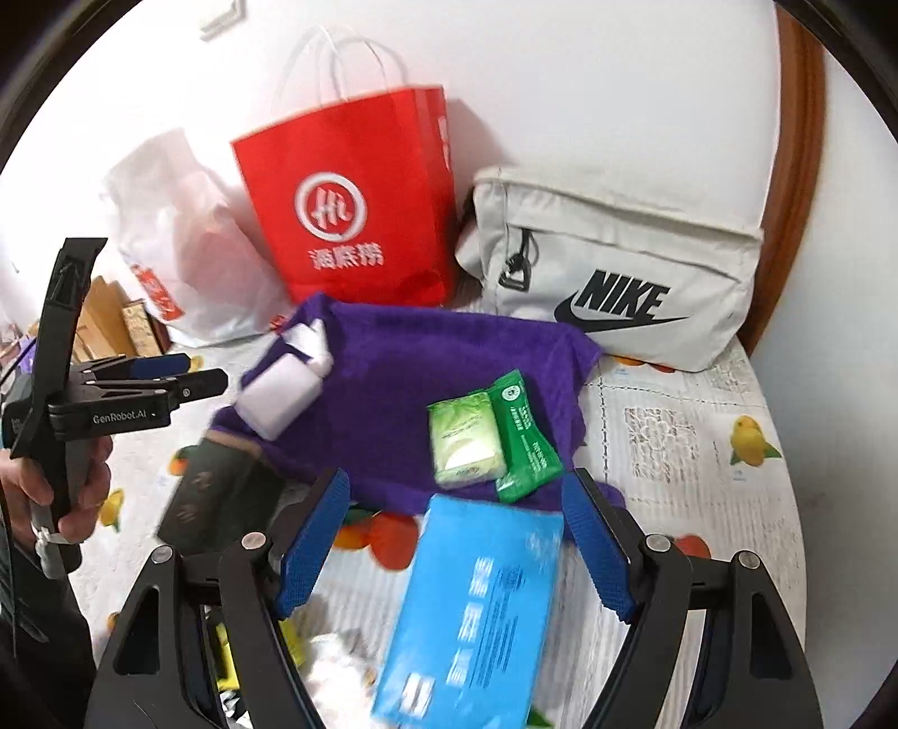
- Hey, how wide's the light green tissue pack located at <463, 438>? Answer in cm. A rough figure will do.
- 6 cm
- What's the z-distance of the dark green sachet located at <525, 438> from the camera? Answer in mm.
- 278 mm
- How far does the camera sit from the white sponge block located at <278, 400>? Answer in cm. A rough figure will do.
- 30 cm
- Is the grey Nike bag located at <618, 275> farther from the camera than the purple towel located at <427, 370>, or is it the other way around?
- the purple towel
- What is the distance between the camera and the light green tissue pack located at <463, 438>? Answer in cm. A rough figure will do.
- 27 cm
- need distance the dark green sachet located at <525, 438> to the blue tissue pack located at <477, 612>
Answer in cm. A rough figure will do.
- 15 cm
